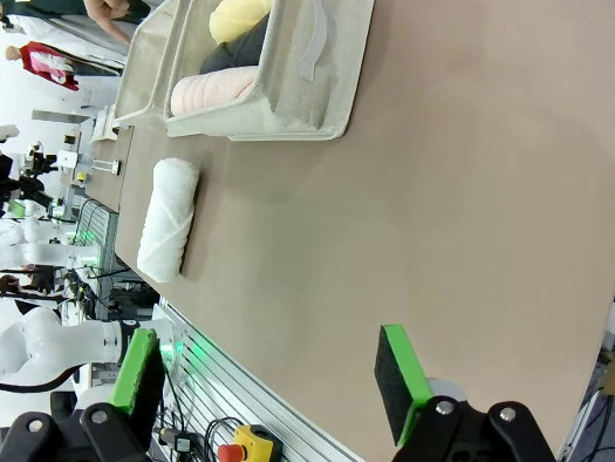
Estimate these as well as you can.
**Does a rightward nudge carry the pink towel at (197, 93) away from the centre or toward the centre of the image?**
Toward the centre

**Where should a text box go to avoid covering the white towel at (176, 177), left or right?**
Right

